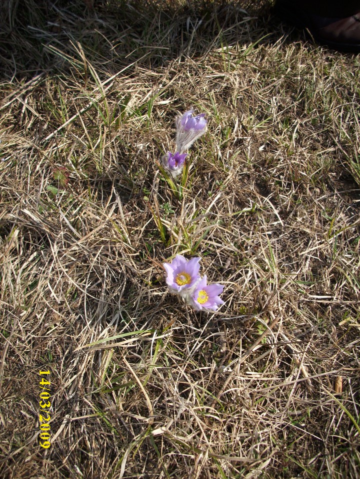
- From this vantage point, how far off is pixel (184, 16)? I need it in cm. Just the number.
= 74.7
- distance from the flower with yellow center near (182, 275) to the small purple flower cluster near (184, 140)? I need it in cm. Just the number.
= 20.0
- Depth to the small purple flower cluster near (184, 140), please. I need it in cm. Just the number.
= 60.6
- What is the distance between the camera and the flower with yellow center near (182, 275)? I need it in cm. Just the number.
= 57.0
